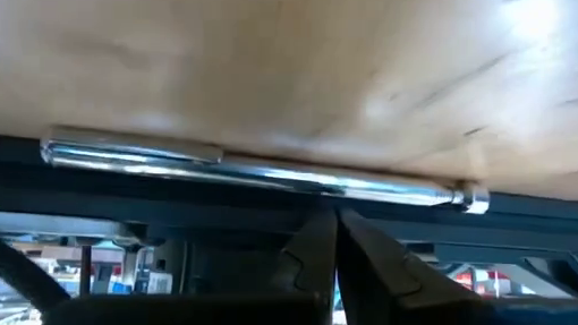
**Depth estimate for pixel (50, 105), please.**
about 7.1 cm

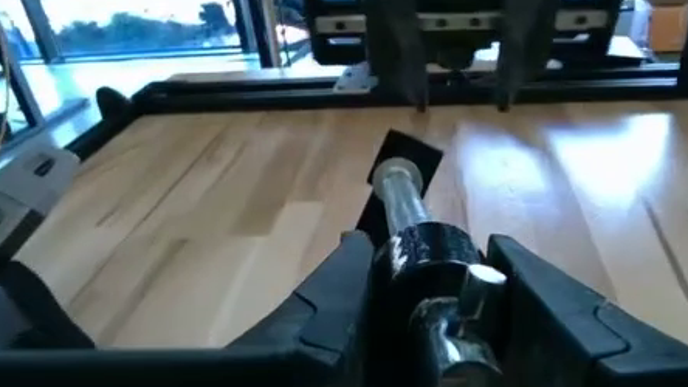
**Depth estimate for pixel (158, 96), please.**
about 72.9 cm

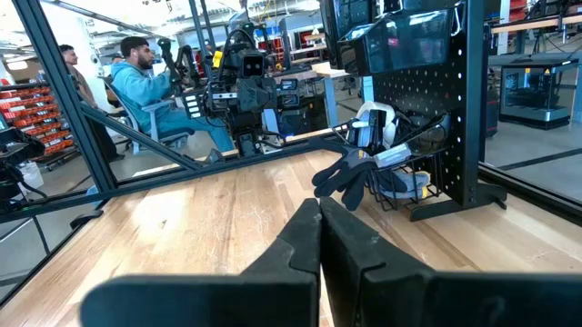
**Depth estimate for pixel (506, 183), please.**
about 43.6 cm

